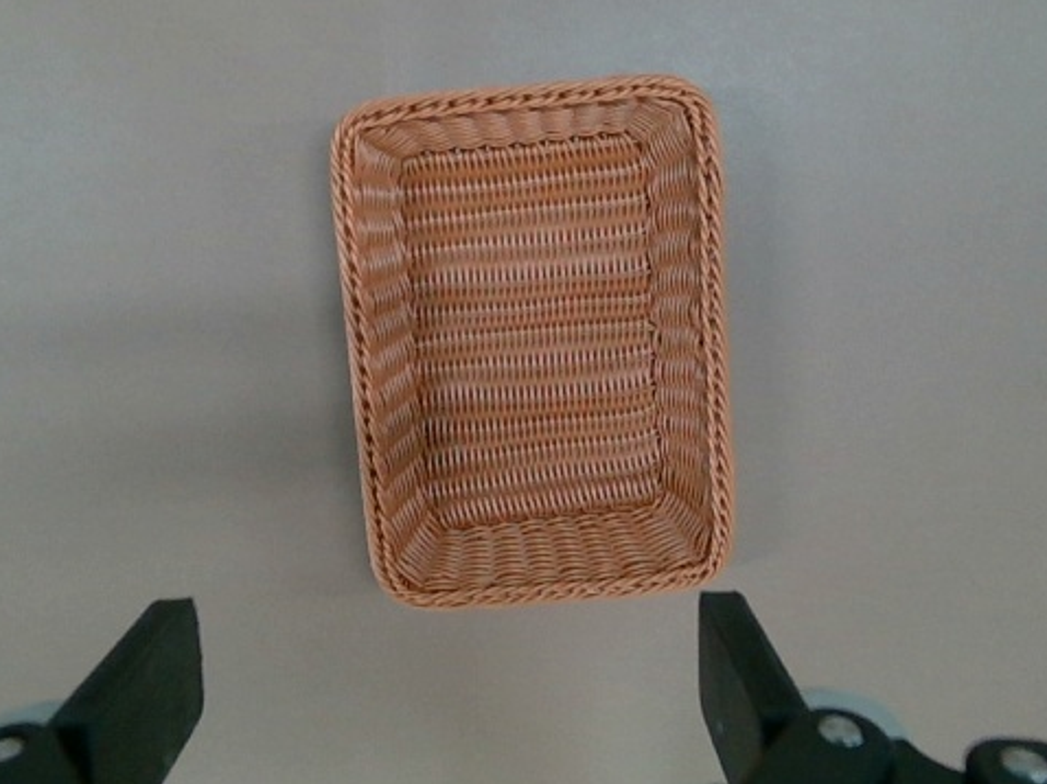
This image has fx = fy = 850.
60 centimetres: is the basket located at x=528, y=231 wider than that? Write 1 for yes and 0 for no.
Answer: 0
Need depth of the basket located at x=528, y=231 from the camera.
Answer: 591 millimetres
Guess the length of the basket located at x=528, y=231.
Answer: 340 millimetres
